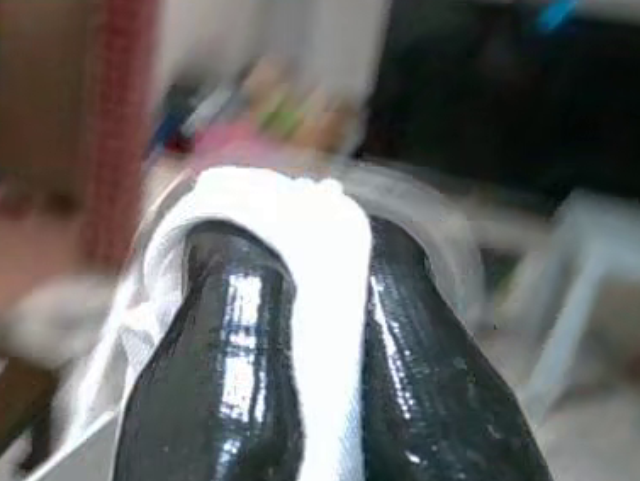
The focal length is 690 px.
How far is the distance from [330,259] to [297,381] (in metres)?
0.014

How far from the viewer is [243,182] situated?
82 millimetres

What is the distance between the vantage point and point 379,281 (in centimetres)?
6.9

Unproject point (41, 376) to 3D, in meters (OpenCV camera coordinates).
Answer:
(-0.374, 0.184, 0.913)

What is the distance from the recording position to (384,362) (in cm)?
6.4

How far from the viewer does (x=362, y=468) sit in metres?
0.062

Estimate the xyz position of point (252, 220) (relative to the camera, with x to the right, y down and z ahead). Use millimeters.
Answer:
(-8, -2, 77)

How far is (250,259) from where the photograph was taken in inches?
2.81

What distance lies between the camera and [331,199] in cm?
7.7

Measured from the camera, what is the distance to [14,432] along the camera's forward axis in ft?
2.801

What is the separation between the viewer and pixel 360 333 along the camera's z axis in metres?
0.067
